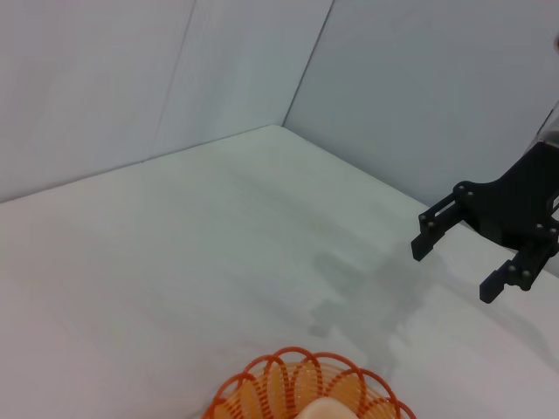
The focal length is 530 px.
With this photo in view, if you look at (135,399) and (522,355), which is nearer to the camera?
(135,399)

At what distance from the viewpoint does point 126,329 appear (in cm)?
41.4

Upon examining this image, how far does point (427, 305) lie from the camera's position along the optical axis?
61.9cm

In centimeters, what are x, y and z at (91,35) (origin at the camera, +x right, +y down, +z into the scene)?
(-15.8, -15.3, 46.5)

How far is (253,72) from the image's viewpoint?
2.521 ft

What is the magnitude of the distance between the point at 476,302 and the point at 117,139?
1.560 ft

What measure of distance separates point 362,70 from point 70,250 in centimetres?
59.4

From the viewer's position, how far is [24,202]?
49.9 cm

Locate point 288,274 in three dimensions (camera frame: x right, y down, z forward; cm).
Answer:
(1.6, 6.7, 56.5)

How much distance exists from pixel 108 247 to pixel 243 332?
0.481 ft

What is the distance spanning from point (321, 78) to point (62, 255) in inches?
23.65

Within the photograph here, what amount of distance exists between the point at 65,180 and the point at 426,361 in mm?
405

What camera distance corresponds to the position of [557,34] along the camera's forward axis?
724mm

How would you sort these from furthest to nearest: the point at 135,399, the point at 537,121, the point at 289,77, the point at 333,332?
the point at 289,77 > the point at 537,121 > the point at 333,332 > the point at 135,399

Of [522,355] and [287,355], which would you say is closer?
[287,355]

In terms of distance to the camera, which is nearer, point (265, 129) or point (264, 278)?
point (264, 278)

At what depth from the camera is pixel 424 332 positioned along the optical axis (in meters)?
0.571

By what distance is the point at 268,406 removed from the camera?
0.366 m

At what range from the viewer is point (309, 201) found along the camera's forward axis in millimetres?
742

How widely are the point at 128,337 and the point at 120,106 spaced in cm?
25.6

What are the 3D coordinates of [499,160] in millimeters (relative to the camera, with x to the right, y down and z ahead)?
(346, -79, 825)

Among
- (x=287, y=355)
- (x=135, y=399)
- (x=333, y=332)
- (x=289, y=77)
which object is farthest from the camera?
(x=289, y=77)

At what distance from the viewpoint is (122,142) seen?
0.592 m
